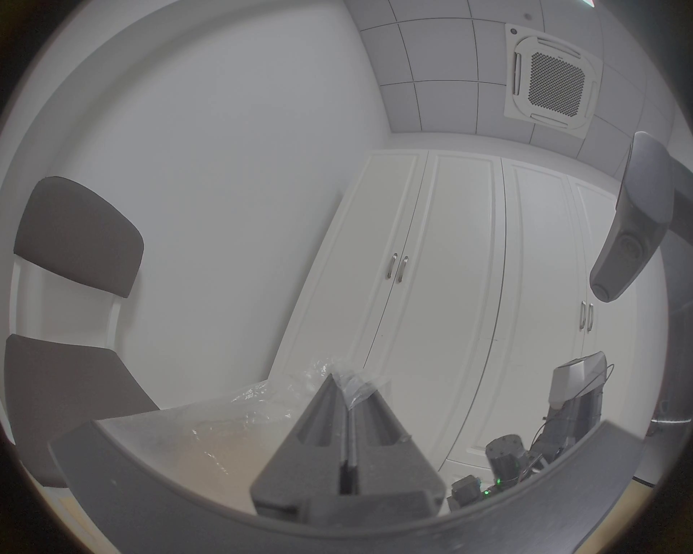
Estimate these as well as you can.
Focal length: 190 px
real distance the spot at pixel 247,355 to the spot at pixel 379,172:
1235 mm.
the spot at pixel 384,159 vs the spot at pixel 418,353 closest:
The spot at pixel 418,353.
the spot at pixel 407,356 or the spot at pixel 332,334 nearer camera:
The spot at pixel 407,356.
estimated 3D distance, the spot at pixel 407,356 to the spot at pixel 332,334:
301 mm.
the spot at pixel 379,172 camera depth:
940 mm.
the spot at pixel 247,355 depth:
901 mm.
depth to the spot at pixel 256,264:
840 mm.
